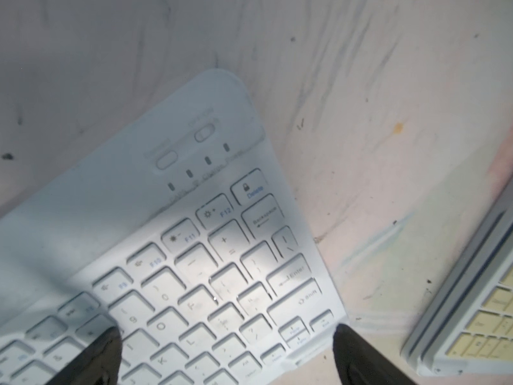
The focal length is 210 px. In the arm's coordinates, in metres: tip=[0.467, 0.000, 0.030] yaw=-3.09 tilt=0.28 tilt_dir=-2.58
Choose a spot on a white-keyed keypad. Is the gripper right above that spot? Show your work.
White-keyed keypad: at (192, 266)
Where the gripper would land: (222, 306)
Error right in the picture ~ -0.014 m
Error up in the picture ~ 0.024 m
Picture right, in the arm's axes = (cos(yaw), sin(yaw)) = (cos(-3.09), sin(-3.09)) = (-0.999, -0.052)
Picture up, in the arm's axes = (-sin(yaw), cos(yaw)) = (0.052, -0.999)
Move = error right * picture right + error up * picture up = -0.014 * (-0.999, -0.052) + 0.024 * (0.052, -0.999) = (0.015, -0.023) m
Goal = tip + move = (0.467, 0.000) + (0.015, -0.023) = (0.482, -0.023) m
Distance to move = sqrt(0.015**2 + (-0.023)**2) = 0.027 m
Lined up (within 0.02 m)? 0.027 >= 0.02, so no
